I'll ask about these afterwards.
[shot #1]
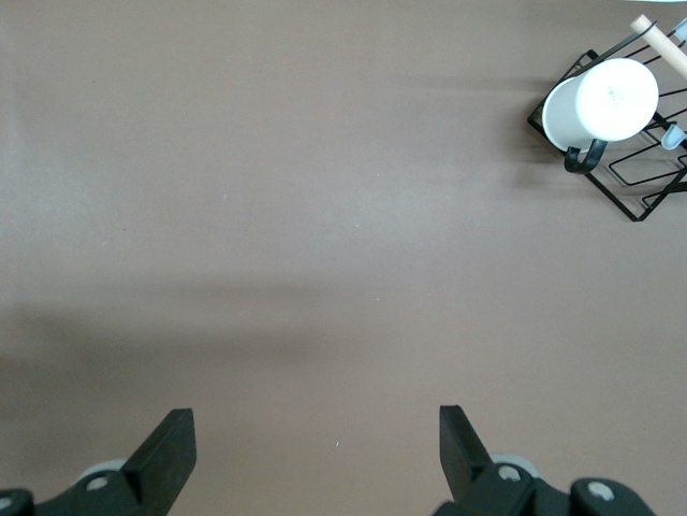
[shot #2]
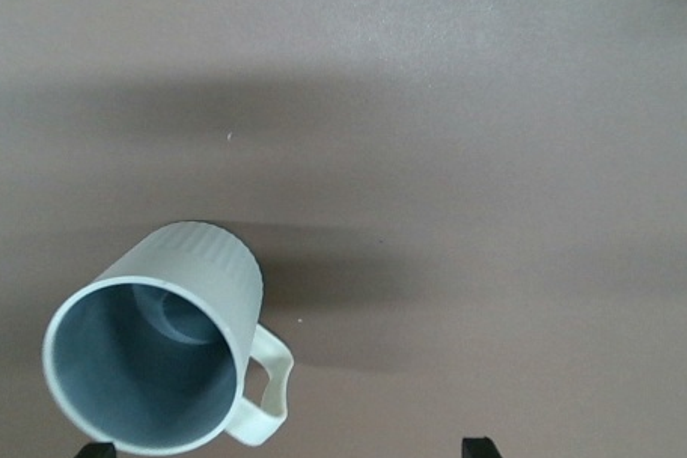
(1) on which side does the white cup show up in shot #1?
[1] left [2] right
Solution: 2
